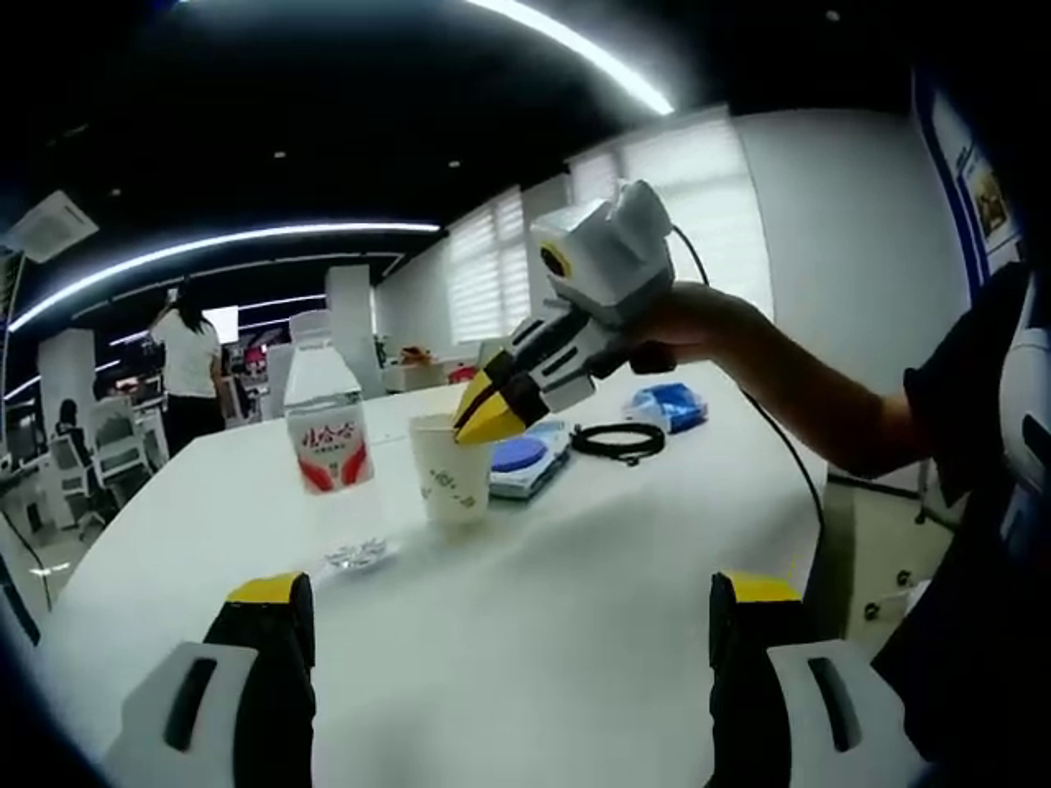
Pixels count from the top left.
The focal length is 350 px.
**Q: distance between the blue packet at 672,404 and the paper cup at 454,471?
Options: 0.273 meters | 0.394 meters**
0.394 meters

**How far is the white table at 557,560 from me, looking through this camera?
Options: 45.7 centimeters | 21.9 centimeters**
21.9 centimeters

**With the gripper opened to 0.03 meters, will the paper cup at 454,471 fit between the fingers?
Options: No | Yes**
No

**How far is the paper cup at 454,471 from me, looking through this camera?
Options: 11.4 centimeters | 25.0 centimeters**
25.0 centimeters

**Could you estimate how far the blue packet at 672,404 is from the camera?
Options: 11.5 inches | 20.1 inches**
20.1 inches

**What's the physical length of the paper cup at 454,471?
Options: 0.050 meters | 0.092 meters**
0.092 meters

